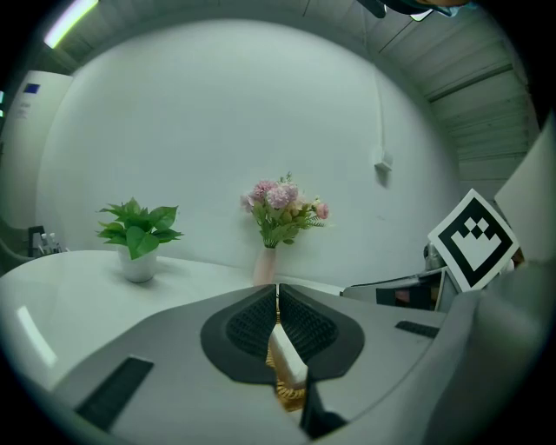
The depth of pixel (209,189) is 40 cm.
The scene depth at pixel (352,170) is 50 cm.
The distance between the camera and pixel (261,255) comes out to 37 cm.
The range from the camera to pixel (242,204) is 32 cm.
